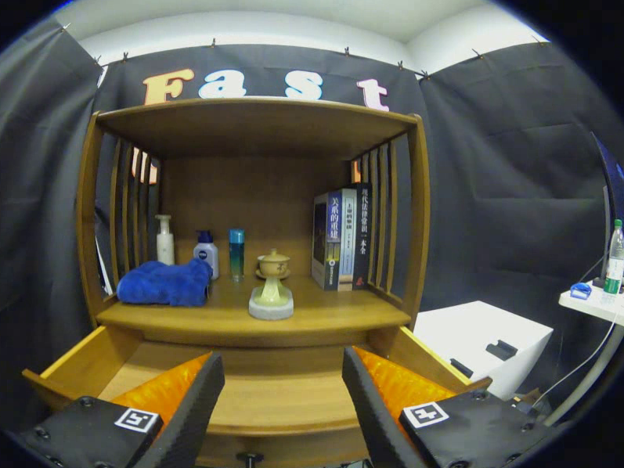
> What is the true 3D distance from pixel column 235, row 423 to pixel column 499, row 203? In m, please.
1.358 m.
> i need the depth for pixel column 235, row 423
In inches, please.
9.4 in.
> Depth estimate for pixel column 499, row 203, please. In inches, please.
39.5 in.
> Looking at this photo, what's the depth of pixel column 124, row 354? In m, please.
0.335 m.
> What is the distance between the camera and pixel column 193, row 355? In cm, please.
41.3 cm.
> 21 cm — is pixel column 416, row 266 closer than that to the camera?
No.
